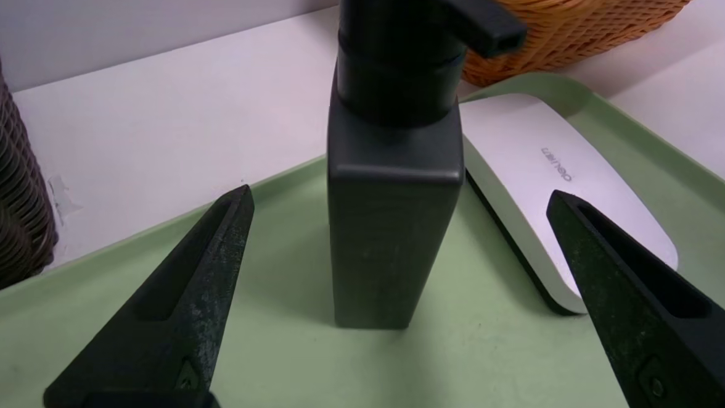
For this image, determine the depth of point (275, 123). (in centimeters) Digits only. 25.7
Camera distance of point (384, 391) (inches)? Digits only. 6.2
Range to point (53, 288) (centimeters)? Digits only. 17.5
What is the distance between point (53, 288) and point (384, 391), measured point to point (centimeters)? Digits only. 15.1
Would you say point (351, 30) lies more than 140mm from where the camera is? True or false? False.
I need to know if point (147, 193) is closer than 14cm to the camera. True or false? False.
